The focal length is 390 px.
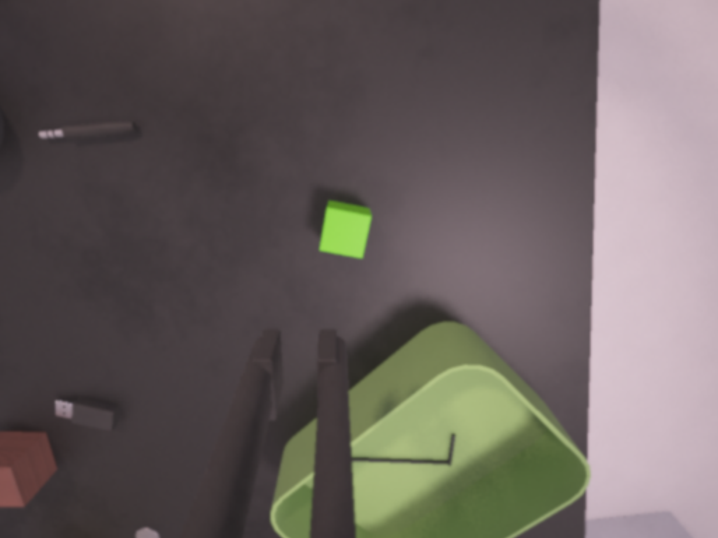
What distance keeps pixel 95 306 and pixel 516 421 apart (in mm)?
280

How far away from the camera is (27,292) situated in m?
0.23

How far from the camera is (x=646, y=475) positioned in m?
1.26

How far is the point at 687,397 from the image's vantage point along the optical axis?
1.17 m

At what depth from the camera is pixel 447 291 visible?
9.35 inches

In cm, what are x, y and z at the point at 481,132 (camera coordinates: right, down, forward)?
(6.3, -7.1, 21.0)

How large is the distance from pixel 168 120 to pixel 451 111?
147 millimetres

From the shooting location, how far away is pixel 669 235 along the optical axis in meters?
1.01

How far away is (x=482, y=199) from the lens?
0.22 m

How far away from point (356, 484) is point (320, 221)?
192 mm

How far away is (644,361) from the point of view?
3.703 feet

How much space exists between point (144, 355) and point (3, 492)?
12.7 cm

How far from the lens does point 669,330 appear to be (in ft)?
3.61

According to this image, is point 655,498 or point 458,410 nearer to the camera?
point 458,410

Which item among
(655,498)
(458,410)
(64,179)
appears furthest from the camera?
(655,498)

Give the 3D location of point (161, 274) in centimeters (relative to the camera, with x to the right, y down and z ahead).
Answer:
(-11.9, 0.3, 23.0)
